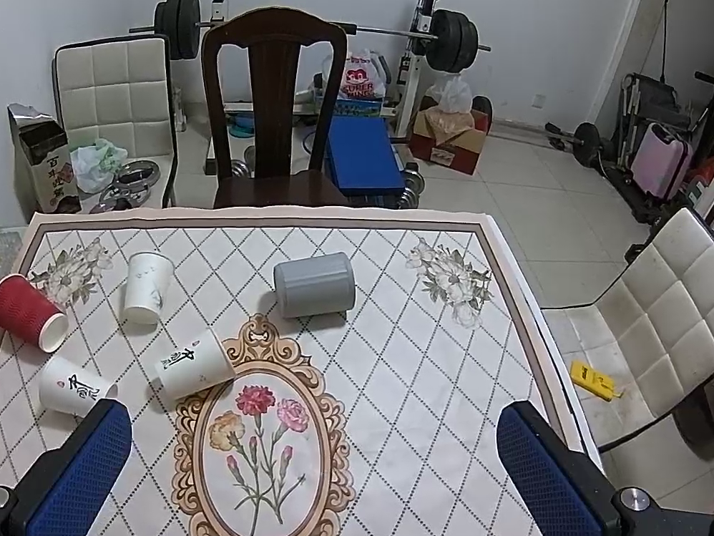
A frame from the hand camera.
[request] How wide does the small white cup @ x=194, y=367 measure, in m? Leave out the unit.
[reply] 0.06
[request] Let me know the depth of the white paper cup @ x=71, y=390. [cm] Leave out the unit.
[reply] 46
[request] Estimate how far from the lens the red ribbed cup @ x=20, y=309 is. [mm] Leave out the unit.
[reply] 515
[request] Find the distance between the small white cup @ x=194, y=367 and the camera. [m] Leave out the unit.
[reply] 0.51
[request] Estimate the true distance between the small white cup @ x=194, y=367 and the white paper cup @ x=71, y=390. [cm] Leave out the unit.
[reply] 16
